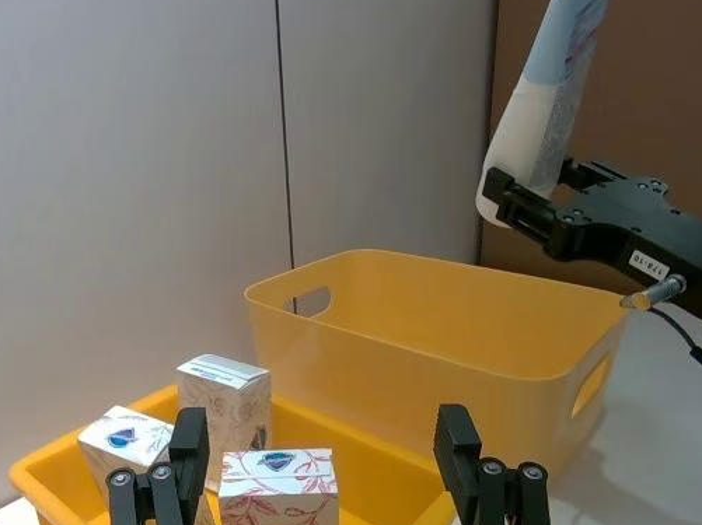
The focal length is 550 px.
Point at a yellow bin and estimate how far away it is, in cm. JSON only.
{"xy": [409, 318], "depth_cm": 62.2}
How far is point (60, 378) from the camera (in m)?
0.44
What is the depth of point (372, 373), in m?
0.42
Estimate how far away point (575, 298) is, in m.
0.50
